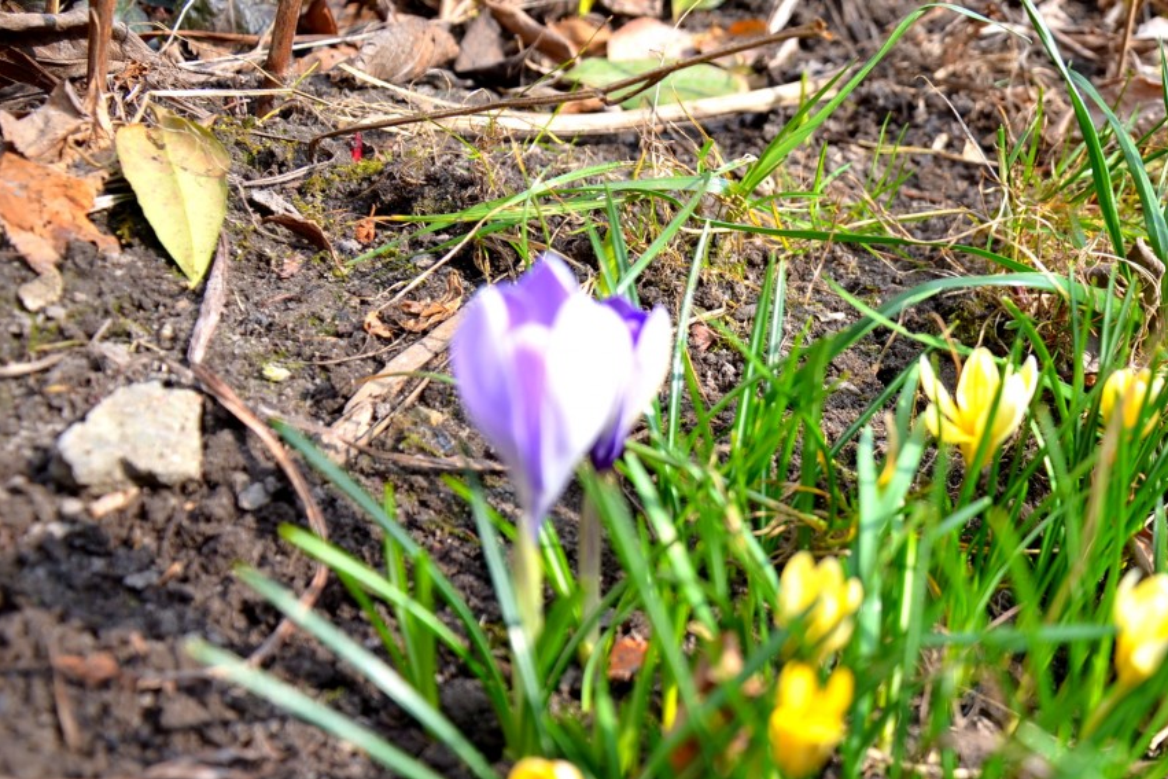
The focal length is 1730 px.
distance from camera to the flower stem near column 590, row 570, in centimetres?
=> 34.6 cm.
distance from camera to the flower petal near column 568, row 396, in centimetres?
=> 31.1 cm.
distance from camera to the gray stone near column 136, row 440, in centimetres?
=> 39.2 cm.
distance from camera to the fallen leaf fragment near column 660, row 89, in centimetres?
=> 57.2 cm.
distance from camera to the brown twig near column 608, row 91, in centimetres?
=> 49.2 cm.
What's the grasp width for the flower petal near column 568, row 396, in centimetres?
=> 1.7 cm.
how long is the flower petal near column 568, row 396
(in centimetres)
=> 4.0 cm.
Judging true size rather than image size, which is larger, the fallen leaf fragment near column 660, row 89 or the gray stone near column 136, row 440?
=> The fallen leaf fragment.
